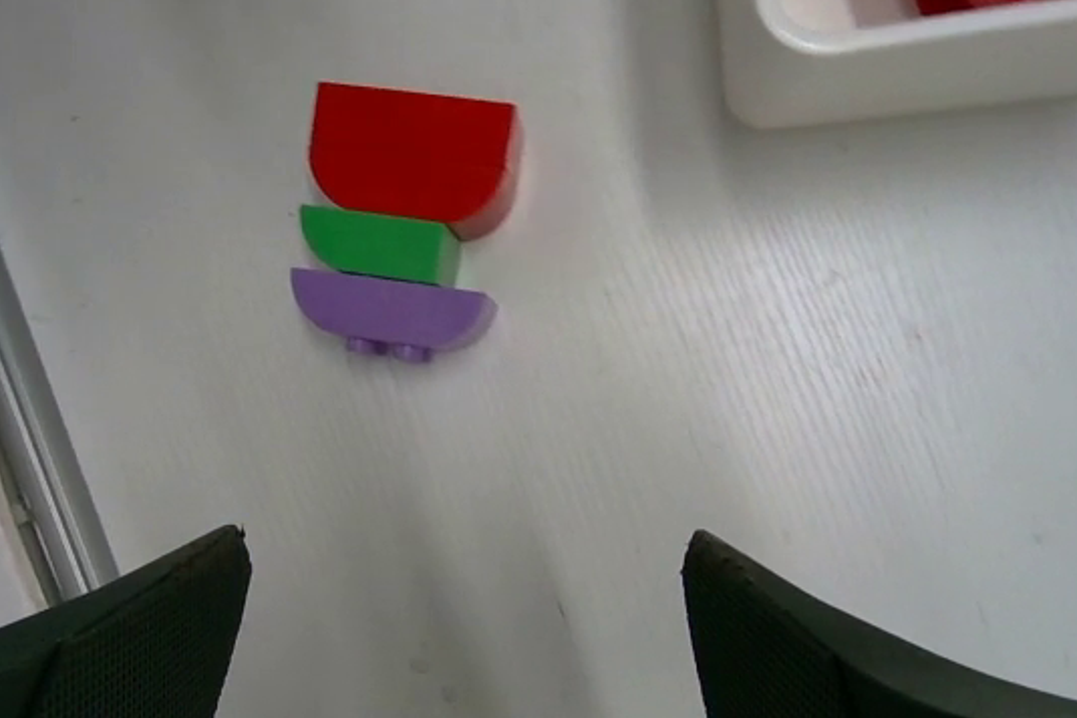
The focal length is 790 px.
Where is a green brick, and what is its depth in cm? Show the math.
Position in the image: (355, 242)
Edge pixels: (305, 235), (458, 257)
Span in the image = sqrt((458 - 305)**2 + (257 - 235)**2) = 155 px
True span ~ 4.9 cm
Distance from the camera = focal length * true span / span in the image = 790 * 4.9 / 155 = 25.0 cm
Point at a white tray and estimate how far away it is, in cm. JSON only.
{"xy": [828, 45], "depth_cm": 16.9}
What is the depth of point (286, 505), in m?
0.289
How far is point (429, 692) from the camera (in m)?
0.287
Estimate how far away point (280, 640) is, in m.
0.294
